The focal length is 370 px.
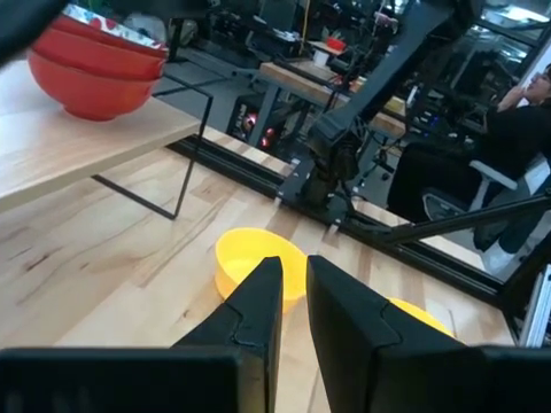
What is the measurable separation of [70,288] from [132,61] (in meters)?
0.223

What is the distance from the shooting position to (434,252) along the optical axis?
676 millimetres

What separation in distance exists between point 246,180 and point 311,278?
0.588 meters

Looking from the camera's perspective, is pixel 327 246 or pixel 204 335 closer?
pixel 204 335

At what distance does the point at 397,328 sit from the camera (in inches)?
2.54

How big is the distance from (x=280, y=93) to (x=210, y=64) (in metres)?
2.969

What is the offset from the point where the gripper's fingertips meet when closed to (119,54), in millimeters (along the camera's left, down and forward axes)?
(133, -144, 188)

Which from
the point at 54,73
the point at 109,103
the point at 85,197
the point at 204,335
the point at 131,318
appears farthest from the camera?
the point at 85,197

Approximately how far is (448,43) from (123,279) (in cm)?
55.9

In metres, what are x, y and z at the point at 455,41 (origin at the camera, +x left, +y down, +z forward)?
(-0.269, -0.247, 0.564)

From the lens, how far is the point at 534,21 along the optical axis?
144.39 inches

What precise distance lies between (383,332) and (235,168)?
2.101ft

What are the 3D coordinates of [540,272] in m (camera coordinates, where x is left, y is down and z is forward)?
(-0.408, 0.102, 0.582)

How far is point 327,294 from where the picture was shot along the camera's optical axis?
8.3cm

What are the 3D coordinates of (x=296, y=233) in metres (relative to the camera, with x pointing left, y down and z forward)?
(-0.033, 0.044, 0.602)

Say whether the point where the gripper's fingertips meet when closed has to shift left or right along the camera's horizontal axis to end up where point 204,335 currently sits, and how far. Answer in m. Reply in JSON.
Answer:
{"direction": "left", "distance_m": 0.018}

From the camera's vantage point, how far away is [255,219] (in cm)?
59.0

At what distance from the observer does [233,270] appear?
451 mm

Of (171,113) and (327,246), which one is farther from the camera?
(327,246)

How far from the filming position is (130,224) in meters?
0.470

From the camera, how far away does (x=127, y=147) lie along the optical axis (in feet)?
1.051

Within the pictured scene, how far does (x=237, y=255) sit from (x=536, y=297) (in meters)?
0.459

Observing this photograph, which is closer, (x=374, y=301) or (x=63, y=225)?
(x=374, y=301)

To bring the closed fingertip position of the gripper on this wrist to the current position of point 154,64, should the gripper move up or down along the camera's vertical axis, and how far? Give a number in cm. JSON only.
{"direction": "up", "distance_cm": 14.8}

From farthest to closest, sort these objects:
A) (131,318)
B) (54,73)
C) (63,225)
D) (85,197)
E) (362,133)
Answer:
(362,133)
(85,197)
(63,225)
(131,318)
(54,73)

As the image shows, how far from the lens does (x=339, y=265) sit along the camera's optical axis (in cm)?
56.8

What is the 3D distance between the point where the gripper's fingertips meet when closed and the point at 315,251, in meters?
0.472
